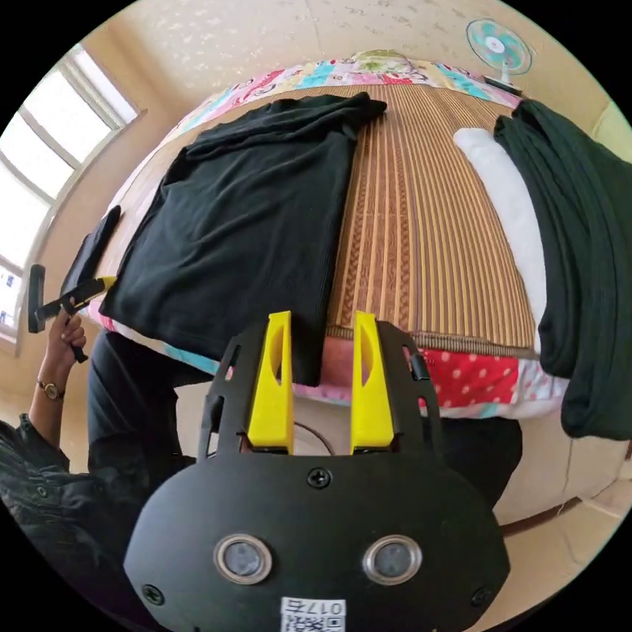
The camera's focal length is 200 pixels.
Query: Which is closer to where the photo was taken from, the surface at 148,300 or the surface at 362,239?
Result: the surface at 362,239
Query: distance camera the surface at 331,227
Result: 22.1 cm
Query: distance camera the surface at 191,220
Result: 30.0 cm
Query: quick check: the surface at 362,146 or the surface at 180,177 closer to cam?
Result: the surface at 362,146
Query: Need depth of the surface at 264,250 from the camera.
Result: 23.5 cm
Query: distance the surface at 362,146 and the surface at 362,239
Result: 20.8 cm
